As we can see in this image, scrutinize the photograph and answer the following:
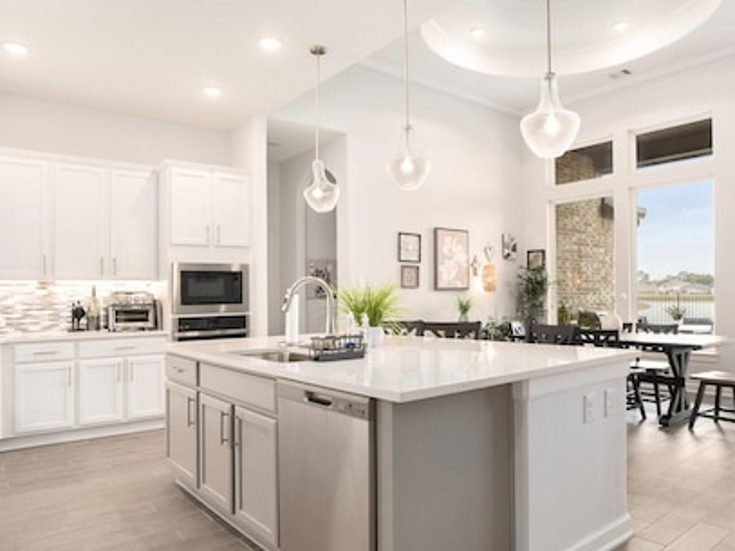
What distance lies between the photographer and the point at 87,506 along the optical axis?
321 centimetres

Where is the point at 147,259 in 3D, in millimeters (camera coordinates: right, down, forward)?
(-2116, -144, 5416)

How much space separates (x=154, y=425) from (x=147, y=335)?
86 cm

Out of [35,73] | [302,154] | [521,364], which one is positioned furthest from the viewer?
[302,154]

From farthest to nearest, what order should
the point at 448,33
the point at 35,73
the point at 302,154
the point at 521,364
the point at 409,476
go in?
the point at 302,154
the point at 448,33
the point at 35,73
the point at 521,364
the point at 409,476

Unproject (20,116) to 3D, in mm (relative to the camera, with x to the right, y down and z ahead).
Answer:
(-3142, -1431, 5225)

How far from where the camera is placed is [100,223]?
17.1 ft

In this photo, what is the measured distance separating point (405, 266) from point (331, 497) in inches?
195

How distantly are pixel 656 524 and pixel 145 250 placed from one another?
476cm

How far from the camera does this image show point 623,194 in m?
7.26

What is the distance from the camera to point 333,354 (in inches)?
104

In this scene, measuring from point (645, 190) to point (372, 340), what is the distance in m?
5.51

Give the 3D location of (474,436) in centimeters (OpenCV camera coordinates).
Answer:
(41, 62, 205)

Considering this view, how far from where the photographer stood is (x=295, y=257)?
7.59m

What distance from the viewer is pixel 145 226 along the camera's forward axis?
5.42m

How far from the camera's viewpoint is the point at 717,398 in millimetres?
4724

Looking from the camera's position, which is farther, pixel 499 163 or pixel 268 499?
pixel 499 163

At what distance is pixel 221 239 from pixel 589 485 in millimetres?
4205

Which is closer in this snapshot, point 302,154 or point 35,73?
point 35,73

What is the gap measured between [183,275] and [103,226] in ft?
2.73

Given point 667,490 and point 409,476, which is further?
point 667,490

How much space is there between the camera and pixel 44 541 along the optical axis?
276cm

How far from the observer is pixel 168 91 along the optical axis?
5.09 m
